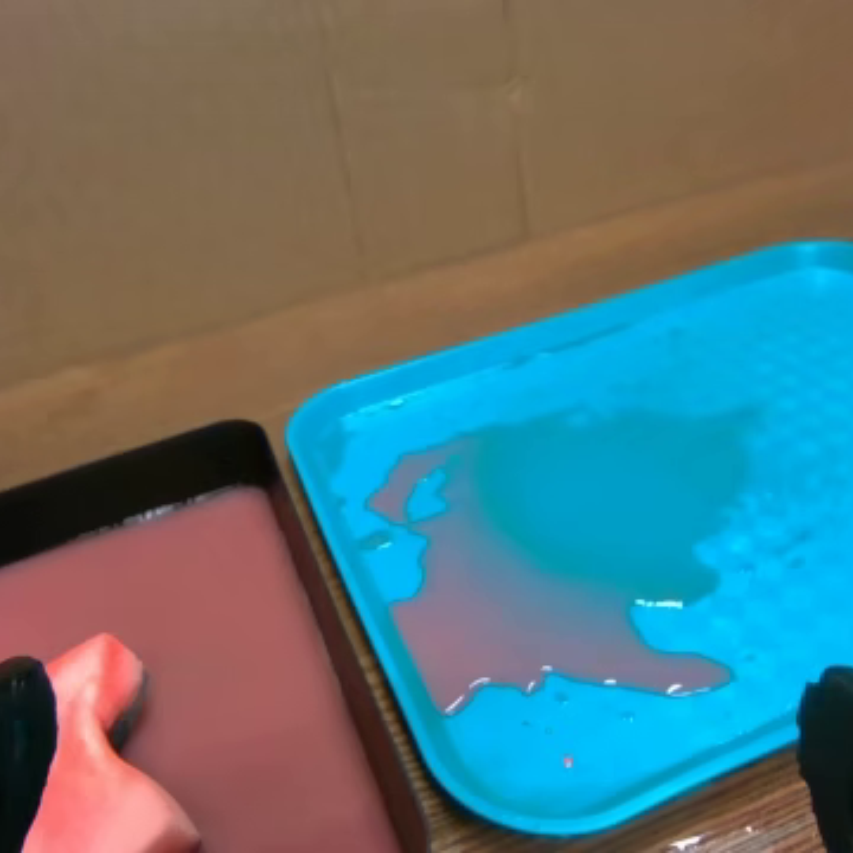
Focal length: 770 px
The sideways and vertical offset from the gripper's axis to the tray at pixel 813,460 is 7.3 inches right and 4.1 inches down.
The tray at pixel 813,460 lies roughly 13.0 inches from the fingertips.
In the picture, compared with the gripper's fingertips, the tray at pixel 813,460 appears higher.
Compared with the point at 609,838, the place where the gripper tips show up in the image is higher.
